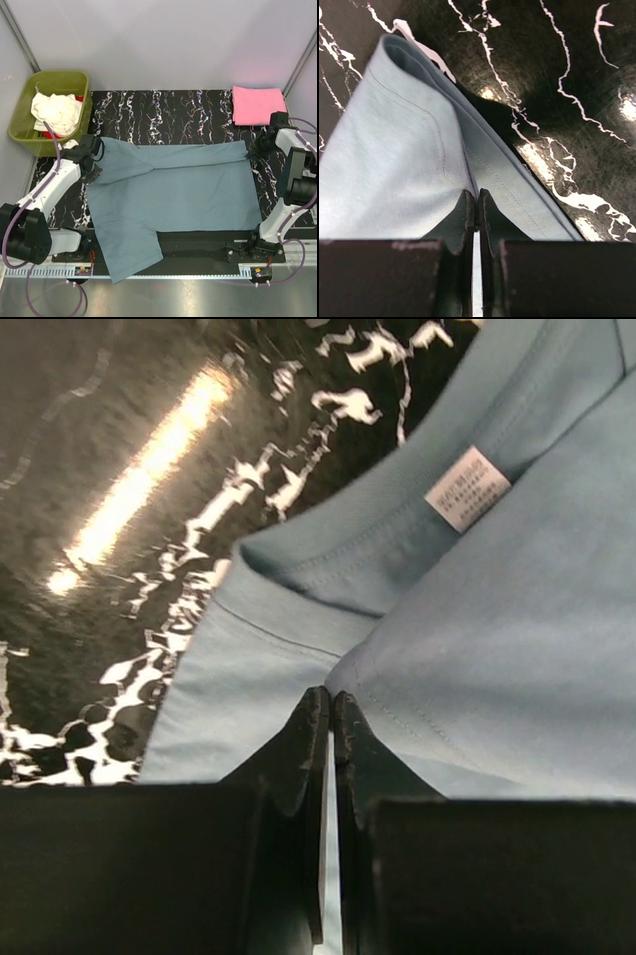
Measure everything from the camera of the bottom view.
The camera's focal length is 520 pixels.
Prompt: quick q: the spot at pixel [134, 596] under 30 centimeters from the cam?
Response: yes

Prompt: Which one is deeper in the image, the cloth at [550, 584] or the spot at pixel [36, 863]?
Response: the cloth at [550, 584]

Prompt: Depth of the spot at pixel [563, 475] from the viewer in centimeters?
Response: 18.7 centimeters

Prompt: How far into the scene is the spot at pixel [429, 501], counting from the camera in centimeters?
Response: 19.4 centimeters

